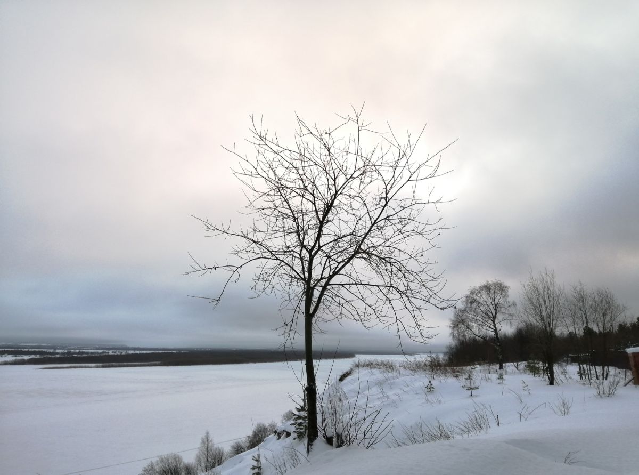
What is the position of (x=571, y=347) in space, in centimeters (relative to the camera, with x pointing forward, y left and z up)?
(1900, -1363, -597)

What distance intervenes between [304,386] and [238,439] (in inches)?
1077

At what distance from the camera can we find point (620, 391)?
32.0ft

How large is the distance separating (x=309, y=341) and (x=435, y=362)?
18254 mm

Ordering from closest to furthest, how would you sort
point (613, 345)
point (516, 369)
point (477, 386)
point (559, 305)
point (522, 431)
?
point (522, 431)
point (477, 386)
point (559, 305)
point (613, 345)
point (516, 369)

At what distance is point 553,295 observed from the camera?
44.6ft

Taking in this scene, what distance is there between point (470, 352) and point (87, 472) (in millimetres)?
43504

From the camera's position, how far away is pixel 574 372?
59.4 ft

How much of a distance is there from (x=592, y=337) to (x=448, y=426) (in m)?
13.0

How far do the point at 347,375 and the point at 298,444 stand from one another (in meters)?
14.4

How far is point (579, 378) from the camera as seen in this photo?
14594mm

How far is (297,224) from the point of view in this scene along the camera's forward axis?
5902 mm

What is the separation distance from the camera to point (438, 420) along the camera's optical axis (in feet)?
24.8

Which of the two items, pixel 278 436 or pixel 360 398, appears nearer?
pixel 278 436

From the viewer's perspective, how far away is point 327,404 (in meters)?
5.55

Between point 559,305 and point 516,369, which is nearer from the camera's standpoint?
point 559,305

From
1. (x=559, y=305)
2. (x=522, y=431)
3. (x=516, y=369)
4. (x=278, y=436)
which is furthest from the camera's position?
(x=516, y=369)

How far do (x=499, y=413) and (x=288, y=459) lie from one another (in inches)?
208

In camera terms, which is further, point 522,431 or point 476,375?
point 476,375

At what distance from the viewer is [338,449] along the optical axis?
4332mm

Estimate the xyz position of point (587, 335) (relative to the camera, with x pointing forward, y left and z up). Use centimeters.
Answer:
(1658, -1264, -460)

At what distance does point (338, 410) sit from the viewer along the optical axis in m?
4.97

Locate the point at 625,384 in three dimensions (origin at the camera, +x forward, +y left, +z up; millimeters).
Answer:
(11289, -9844, -4729)
